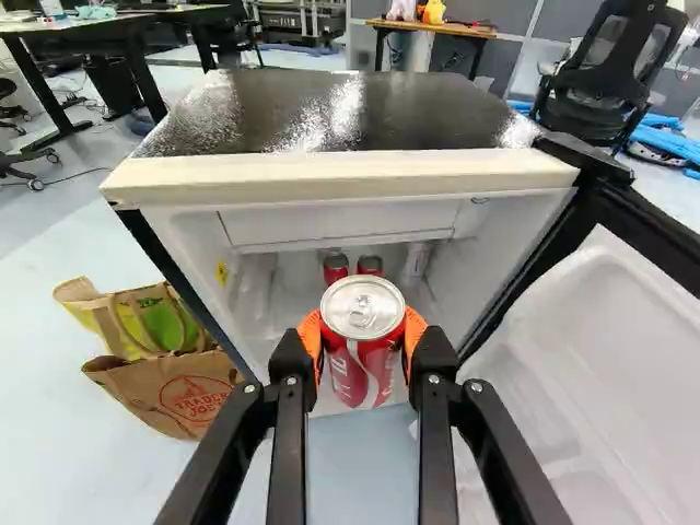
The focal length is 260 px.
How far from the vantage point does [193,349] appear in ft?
2.98

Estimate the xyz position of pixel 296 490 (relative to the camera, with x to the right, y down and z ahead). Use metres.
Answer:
(-0.020, 0.070, 0.084)

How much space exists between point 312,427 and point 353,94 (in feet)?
2.80

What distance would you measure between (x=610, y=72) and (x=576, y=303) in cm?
174.3

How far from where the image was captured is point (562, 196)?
0.28m

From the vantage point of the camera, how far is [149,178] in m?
0.21

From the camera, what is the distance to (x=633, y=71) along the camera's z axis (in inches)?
47.15

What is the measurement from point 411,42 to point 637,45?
1.95m

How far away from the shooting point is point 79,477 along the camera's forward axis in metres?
0.68

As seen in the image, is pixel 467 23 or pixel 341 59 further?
pixel 341 59

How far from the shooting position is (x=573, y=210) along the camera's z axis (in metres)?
0.28

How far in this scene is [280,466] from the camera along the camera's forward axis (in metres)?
0.09

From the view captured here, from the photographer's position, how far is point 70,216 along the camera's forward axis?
1.42 m

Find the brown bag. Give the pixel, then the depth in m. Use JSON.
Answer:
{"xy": [165, 394], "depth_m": 0.646}

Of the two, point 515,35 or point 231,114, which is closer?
point 231,114

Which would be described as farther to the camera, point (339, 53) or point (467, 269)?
point (339, 53)

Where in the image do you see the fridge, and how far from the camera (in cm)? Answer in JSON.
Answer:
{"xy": [328, 108], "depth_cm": 33.6}

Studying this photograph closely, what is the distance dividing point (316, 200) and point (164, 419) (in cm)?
80.3

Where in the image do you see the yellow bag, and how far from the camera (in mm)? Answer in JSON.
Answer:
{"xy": [124, 319], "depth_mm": 799}

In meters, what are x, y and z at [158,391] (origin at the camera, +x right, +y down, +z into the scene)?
(-0.496, 0.288, 0.634)
